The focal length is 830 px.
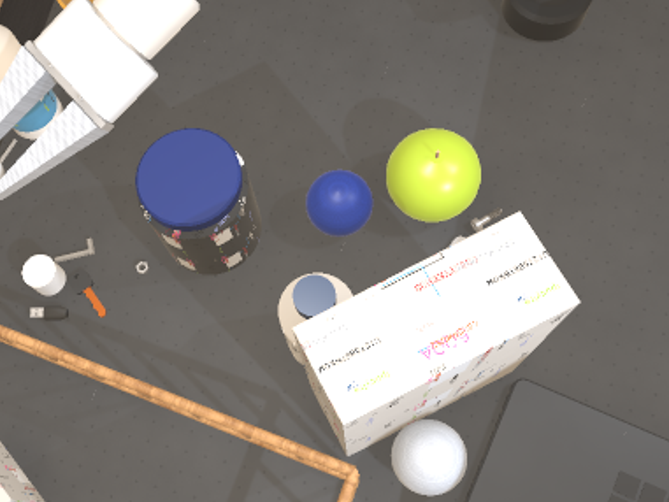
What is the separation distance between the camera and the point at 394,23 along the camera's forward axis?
2.595ft

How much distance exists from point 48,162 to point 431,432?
0.354m

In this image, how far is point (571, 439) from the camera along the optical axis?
0.654m

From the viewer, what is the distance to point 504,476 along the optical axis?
2.119 ft

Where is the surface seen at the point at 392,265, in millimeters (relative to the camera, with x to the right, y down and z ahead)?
(49, 13, 715)

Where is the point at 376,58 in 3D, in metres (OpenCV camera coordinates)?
(0.038, -0.179, 0.780)

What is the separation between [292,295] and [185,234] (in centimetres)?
9.8

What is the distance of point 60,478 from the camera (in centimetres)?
66.3

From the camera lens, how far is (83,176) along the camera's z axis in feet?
2.461

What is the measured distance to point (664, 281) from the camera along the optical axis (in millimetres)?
705

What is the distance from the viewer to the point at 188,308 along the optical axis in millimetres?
707

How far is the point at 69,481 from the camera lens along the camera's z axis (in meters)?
0.662

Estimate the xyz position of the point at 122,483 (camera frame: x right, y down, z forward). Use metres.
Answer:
(-0.174, 0.191, 0.661)

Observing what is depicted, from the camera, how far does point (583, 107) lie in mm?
757
